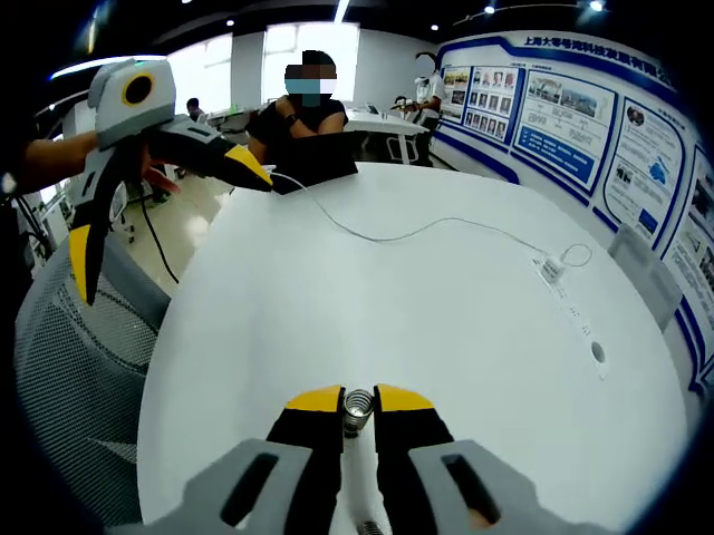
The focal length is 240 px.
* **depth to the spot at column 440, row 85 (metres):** 1.658
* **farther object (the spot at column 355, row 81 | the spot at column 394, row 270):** spot at column 355, row 81
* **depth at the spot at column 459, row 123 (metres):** 2.858
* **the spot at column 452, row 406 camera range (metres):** 0.177
